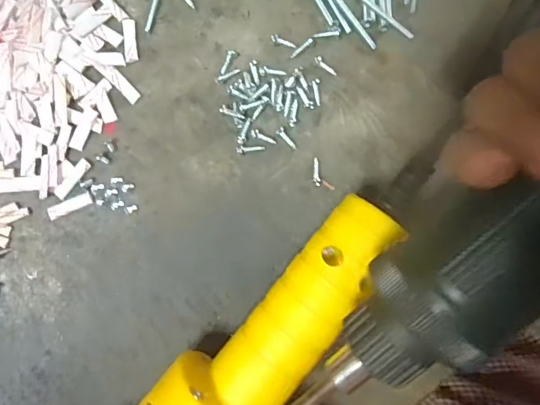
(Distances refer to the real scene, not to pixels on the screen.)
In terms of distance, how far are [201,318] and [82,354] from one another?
6.1 cm

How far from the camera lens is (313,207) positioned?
225 mm

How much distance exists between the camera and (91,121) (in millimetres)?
211

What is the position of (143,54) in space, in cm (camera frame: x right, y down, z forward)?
(-6.7, -7.9, 21.7)

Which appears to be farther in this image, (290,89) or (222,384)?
(290,89)

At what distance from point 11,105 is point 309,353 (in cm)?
18.5

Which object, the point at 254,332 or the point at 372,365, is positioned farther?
the point at 254,332

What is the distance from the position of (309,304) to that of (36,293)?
13.6 cm

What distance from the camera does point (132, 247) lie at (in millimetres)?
214

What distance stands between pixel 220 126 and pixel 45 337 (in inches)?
5.42

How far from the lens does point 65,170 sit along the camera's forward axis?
0.685ft

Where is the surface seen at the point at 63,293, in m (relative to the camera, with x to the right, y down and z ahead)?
(-0.104, 0.046, 0.209)

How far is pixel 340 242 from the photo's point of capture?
7.14 inches

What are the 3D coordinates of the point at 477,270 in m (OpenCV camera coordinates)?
(0.058, 0.019, 0.134)

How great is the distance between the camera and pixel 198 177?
21.9 cm

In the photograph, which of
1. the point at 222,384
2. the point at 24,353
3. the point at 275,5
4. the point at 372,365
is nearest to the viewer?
the point at 372,365

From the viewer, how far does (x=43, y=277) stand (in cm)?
20.9

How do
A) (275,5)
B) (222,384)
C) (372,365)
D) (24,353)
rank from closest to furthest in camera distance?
(372,365) < (222,384) < (24,353) < (275,5)

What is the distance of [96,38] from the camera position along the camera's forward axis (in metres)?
0.213

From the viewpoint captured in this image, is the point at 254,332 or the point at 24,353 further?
the point at 24,353

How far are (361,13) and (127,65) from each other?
4.96 inches

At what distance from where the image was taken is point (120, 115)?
215 millimetres

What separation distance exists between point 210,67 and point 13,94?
4.07 inches
